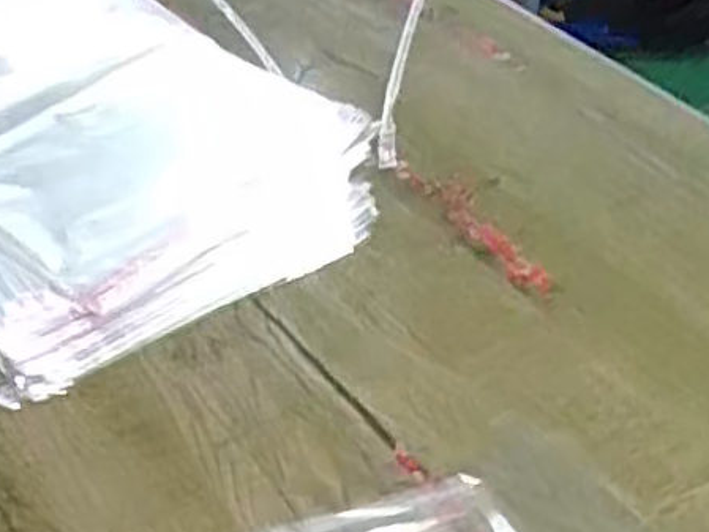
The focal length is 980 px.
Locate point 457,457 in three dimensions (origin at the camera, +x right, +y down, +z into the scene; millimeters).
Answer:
(52, 100, 514)

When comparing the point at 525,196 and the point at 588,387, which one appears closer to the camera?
the point at 588,387

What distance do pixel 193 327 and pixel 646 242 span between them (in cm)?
29.5

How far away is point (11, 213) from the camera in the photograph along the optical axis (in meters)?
0.610

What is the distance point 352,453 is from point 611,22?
4.384 feet

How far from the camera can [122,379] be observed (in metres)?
0.529

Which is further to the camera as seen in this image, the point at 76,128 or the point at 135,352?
the point at 76,128

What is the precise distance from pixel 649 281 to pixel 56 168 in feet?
1.343

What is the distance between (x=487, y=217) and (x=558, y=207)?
0.052 m

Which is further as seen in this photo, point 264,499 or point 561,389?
point 561,389

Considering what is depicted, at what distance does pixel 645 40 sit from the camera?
1714mm

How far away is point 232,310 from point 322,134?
17.2 centimetres

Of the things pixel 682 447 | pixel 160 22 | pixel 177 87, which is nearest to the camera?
pixel 682 447

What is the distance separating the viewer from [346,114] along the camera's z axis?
720 millimetres

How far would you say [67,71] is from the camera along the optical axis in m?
0.758

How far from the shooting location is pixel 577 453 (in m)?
0.520

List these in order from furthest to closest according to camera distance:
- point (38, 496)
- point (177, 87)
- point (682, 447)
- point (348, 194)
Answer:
point (177, 87) → point (348, 194) → point (682, 447) → point (38, 496)

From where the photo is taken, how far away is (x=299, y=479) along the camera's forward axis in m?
0.493

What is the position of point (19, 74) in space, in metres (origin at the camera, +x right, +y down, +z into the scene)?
(-0.268, -0.154, 0.761)

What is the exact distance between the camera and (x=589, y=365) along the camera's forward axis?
566mm

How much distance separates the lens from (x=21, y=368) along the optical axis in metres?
0.523

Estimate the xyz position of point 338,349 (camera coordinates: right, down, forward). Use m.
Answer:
(-0.010, 0.048, 0.560)

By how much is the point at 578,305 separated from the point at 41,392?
0.318 m
